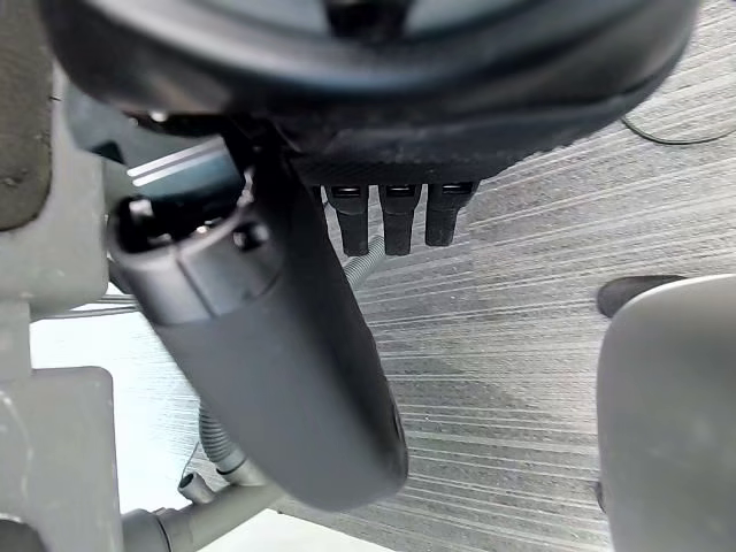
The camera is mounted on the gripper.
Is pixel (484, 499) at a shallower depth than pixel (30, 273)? No.
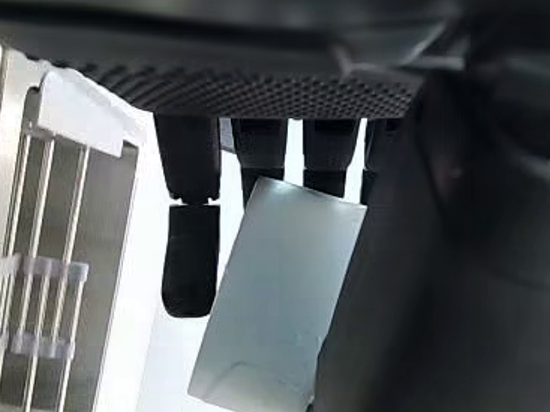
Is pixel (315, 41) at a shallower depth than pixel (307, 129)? Yes.
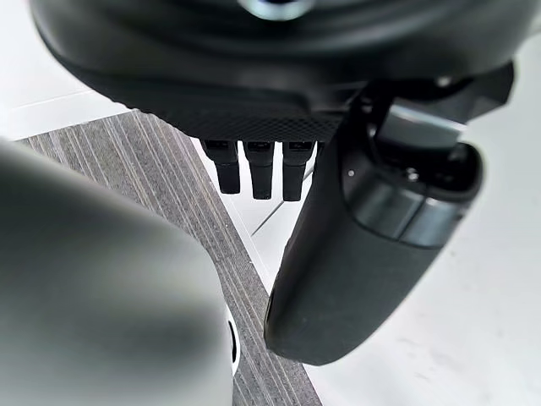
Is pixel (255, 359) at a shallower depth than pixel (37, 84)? No.
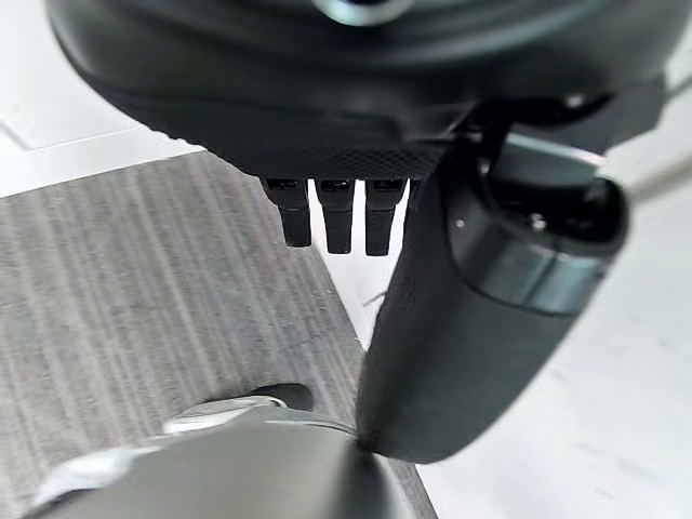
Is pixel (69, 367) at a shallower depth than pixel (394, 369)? No.
